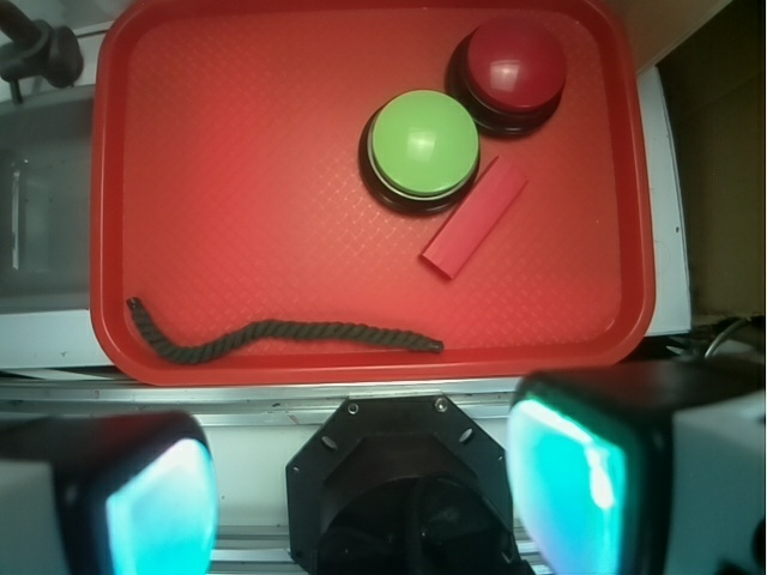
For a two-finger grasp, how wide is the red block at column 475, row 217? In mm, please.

30 millimetres

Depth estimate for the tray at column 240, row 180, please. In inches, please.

12.0 inches

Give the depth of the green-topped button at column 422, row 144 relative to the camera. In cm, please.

27.2 centimetres

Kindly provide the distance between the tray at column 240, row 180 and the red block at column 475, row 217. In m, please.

0.182 metres

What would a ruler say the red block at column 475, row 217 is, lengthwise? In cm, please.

9.7 centimetres

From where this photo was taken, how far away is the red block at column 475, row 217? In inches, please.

11.5 inches

